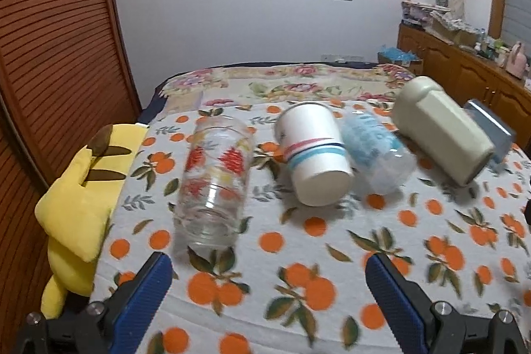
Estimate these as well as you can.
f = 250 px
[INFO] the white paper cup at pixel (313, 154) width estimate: 5.6 centimetres
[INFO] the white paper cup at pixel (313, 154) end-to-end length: 10.4 centimetres
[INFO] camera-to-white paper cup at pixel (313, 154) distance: 21.0 centimetres
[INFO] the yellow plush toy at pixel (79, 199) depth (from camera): 33.1 centimetres
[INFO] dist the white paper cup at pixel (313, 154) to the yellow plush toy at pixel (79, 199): 37.5 centimetres
